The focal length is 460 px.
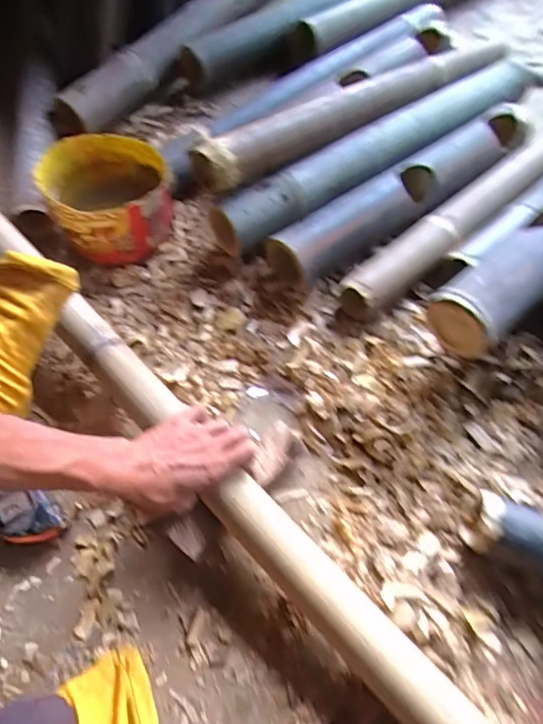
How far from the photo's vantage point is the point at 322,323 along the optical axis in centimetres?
56.1

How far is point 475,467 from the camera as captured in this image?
1.647 feet

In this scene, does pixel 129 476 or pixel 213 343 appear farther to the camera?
pixel 213 343

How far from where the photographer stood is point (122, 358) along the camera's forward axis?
49.0cm

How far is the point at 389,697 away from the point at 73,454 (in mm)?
324

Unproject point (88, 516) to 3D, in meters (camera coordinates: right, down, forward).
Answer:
(-0.193, 0.162, 0.484)

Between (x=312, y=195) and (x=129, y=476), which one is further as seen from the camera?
(x=312, y=195)

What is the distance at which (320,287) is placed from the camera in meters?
0.59

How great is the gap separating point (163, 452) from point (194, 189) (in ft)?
1.29

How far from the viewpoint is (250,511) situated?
0.42 m

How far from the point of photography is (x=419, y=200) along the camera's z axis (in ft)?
1.92

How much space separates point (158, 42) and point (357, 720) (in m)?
0.88

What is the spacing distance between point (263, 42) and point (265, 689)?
82.7cm

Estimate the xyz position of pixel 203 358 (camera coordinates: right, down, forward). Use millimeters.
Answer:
(-83, -5, 559)

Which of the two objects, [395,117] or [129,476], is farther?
[395,117]

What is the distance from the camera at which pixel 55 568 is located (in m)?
0.47

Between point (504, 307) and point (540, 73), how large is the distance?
0.55 meters

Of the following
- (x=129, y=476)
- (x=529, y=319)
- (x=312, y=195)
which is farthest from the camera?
(x=312, y=195)

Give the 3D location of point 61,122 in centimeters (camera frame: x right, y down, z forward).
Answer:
(-32.5, -37.1, 70.1)

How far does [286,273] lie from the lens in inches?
23.78

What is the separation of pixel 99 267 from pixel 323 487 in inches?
16.09

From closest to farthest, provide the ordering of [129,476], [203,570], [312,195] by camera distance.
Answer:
[129,476] → [203,570] → [312,195]

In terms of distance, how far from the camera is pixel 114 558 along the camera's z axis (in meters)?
0.47
